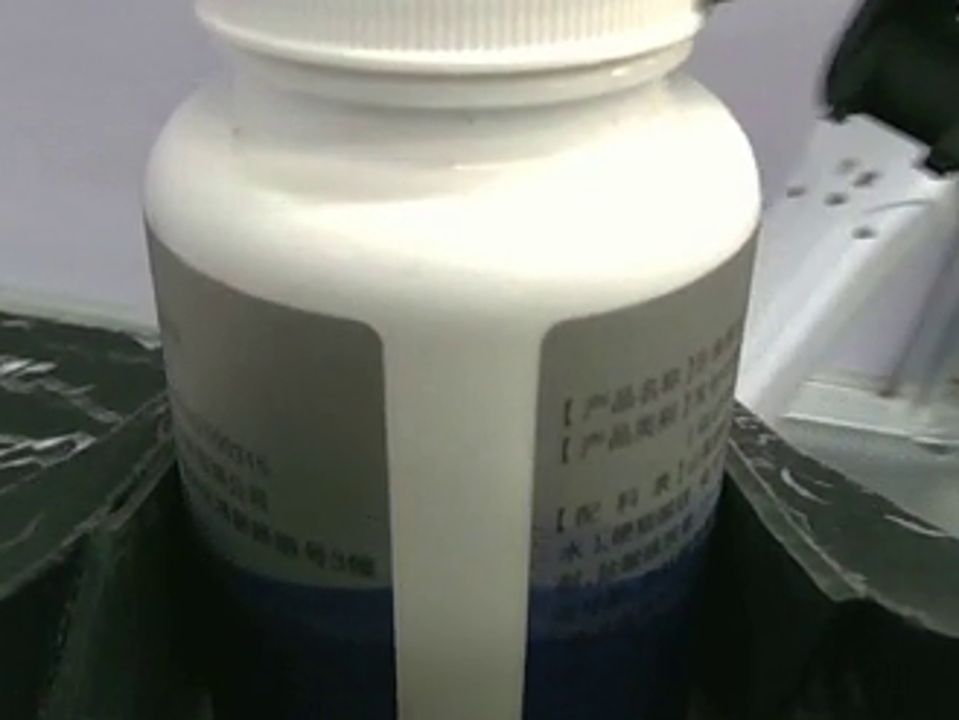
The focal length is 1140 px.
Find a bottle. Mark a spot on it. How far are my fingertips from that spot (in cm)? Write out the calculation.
Where the fingertips would meet: pixel (450, 385), depth ≈ 14.9 cm
Bottle: pixel (447, 319), depth ≈ 7.7 cm
Ahead = object depth - fingertip depth = 7.7 - 14.9 = -7.2 cm
Right of the fingertips ≈ 0.1 cm
Down from the fingertips ≈ -1.4 cm
Straight-line distance = √(ahead² + right² + down²) = √((-7.2)² + 0.1² + (-1.4)²) = 7.3 cm
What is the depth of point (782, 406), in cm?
46.3
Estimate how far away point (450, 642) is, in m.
0.09
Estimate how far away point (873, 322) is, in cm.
77.7
